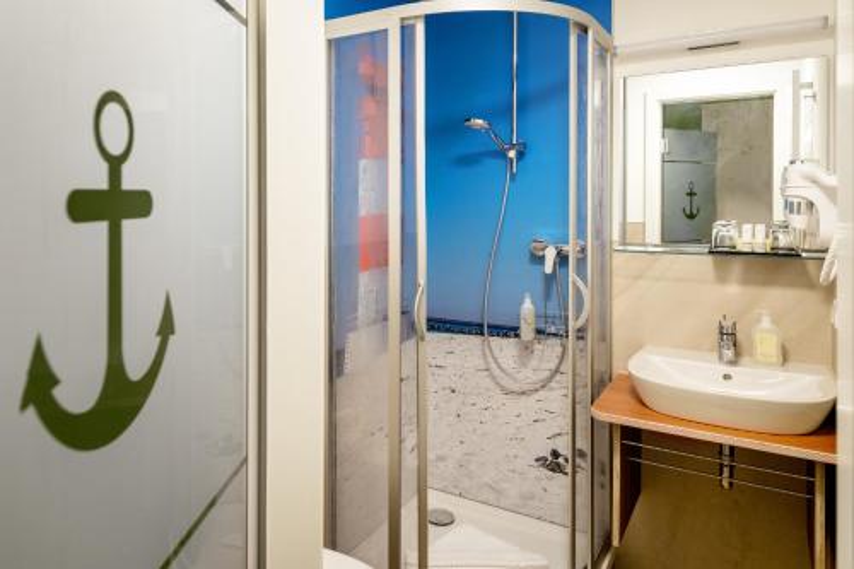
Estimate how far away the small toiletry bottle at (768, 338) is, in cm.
201.0
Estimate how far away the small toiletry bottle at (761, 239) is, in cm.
205.9
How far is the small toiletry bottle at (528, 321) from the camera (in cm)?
247.3
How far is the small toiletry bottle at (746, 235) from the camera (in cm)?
208.0
